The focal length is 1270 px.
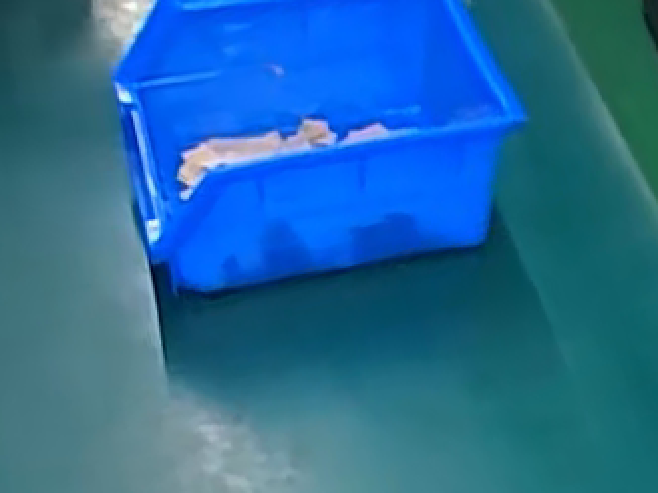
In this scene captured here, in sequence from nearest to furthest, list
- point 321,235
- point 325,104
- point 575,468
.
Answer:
point 575,468, point 321,235, point 325,104

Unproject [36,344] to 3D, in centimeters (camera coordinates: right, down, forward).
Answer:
(-11.1, 3.8, 49.5)

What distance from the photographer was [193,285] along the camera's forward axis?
19.09 inches

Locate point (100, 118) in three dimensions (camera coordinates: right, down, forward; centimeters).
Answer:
(-10.8, -6.0, 61.9)

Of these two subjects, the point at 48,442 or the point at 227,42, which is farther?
the point at 227,42

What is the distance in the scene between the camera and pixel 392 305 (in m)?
0.489

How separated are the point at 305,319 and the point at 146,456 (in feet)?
0.267

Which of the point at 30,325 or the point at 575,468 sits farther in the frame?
the point at 30,325

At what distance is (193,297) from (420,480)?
0.386ft

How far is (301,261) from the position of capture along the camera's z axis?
0.485m

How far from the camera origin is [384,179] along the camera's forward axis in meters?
0.462

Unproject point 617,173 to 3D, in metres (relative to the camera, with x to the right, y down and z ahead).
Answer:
(0.118, -0.030, 0.514)

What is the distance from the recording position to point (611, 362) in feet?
1.486

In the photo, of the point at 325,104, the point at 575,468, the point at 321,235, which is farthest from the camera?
the point at 325,104

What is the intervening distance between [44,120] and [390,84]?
0.577ft

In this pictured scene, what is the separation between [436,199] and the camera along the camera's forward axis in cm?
48.0

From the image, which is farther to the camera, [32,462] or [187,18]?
[187,18]

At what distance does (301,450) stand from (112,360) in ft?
0.289

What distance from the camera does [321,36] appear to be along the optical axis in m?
0.525

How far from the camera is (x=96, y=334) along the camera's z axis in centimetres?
49.4

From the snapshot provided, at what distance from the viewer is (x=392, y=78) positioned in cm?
55.1

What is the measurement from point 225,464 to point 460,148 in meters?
0.141
